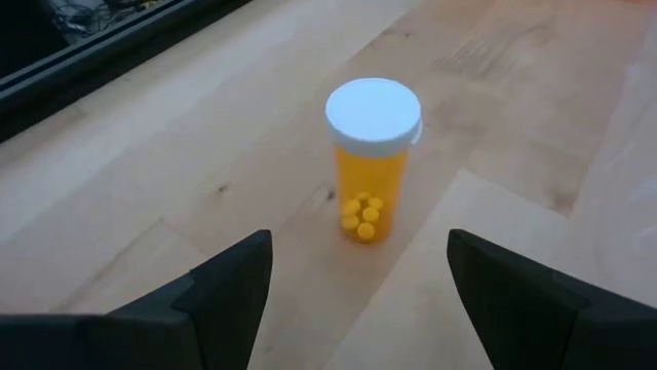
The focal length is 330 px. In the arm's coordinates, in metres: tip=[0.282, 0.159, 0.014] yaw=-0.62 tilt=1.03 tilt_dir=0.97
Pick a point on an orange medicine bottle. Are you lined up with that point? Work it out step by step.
Orange medicine bottle: pixel (373, 104)
Going straight down, the gripper lands at: (360, 275)
Error right in the image ≈ 0.004 m
Error up in the image ≈ 0.022 m
Image right, in the arm's axes = (cos(yaw), sin(yaw)) = (cos(-0.62), sin(-0.62)) = (0.814, -0.581)
Image up, in the arm's axes = (-sin(yaw), cos(yaw)) = (0.581, 0.814)
Move = error right × image right + error up × image up = 0.004 × (0.814, -0.581) + 0.022 × (0.581, 0.814) = (0.016, 0.016) m
New position = tip + move = (0.282, 0.159) + (0.016, 0.016) = (0.298, 0.175) m
Length of the move = √(0.016² + 0.016²) = 0.023 m
Lined up (within 0.02 m)? 0.023 ≥ 0.02, so no
